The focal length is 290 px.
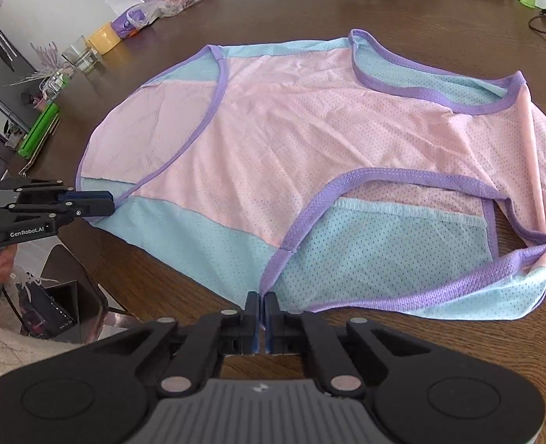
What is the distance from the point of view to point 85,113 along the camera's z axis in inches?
18.32

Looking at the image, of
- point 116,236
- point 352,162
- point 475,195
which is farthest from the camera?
point 116,236

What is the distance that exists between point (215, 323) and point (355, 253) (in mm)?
112

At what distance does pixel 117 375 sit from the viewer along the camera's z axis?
5.2 cm

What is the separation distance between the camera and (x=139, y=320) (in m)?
0.209

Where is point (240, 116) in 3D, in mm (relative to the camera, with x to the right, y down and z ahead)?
(-31, -103, 270)

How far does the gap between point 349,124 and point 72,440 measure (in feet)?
0.802

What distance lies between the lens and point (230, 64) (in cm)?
33.1

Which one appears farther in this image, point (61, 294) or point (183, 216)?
point (61, 294)

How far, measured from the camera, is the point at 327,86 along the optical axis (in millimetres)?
252

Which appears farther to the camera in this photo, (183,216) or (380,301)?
(183,216)

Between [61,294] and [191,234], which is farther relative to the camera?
[61,294]

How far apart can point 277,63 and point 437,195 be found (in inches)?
9.11

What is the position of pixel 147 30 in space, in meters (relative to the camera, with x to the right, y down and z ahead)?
(-0.341, -0.533, 0.619)

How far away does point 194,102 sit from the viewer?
0.314 metres

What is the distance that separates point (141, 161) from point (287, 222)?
19.6cm

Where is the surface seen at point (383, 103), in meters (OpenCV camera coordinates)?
(0.095, -0.101, 0.220)

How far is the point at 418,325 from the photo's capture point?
144 millimetres

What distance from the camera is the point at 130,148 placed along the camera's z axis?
320mm

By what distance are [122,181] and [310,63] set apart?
245 millimetres

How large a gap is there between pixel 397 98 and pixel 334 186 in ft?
0.350

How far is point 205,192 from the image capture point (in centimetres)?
23.9

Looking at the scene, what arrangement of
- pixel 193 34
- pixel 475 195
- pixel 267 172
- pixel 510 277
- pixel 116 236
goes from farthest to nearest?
pixel 193 34
pixel 116 236
pixel 267 172
pixel 475 195
pixel 510 277
